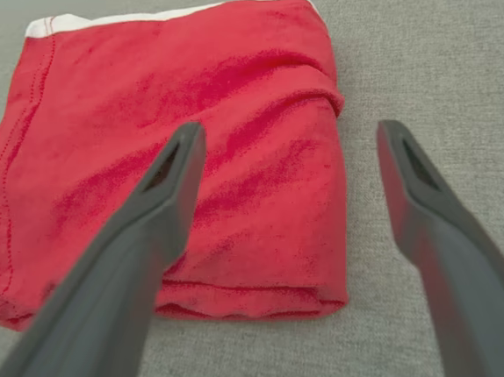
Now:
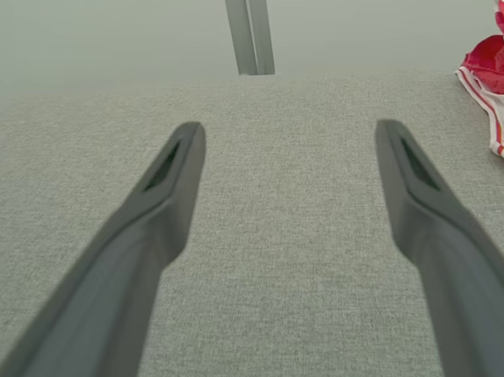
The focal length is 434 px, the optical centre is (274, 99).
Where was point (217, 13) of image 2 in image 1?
out of view
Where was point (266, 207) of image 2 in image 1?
hidden
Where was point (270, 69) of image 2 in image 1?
out of view
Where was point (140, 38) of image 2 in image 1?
out of view
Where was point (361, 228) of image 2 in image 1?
hidden
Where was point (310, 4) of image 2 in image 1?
out of view
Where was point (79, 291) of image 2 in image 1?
on the gripper
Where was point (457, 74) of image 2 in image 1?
out of view
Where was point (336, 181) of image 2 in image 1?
hidden
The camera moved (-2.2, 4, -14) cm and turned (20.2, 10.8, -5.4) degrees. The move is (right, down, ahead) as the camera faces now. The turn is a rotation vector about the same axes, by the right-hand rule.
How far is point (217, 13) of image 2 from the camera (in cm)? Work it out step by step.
Same point in image 1: out of view, so can't triangulate
Estimated depth: about 83.1 cm
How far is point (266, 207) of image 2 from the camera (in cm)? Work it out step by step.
Same point in image 1: hidden, so can't triangulate
Estimated depth: about 30.2 cm
